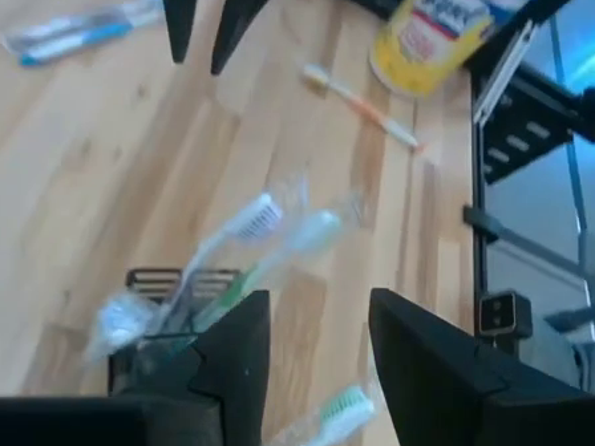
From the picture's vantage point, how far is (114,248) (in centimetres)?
34.9

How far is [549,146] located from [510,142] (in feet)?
0.216

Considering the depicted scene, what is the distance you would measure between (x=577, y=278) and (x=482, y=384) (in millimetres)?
2396

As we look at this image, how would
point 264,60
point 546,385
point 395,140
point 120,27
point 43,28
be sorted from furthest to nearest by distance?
point 395,140 → point 264,60 → point 120,27 → point 43,28 → point 546,385

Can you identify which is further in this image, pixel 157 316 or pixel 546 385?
pixel 157 316

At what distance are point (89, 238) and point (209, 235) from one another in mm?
100

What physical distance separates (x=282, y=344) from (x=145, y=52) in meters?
0.326

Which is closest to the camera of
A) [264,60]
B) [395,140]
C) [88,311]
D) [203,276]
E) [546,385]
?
[546,385]

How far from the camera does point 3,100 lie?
0.358m

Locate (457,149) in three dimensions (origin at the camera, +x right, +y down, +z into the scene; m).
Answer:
(0.221, -0.102, 0.602)

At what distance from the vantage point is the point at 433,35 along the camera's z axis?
0.507 metres

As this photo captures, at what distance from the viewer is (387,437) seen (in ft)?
1.263

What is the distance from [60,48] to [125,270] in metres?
0.225

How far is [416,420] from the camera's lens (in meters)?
0.079

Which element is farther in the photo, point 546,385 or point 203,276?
point 203,276

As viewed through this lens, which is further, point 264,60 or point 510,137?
point 510,137

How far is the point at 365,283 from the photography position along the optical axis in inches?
17.46

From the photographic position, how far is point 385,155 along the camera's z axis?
53.4 cm

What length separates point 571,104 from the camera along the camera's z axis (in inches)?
29.83

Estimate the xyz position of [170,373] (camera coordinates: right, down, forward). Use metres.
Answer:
(-0.019, 0.023, 0.063)

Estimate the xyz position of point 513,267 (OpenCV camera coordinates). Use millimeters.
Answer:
(940, 194, 1894)

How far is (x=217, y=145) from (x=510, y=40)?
48.0 centimetres

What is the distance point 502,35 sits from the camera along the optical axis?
2.095 ft
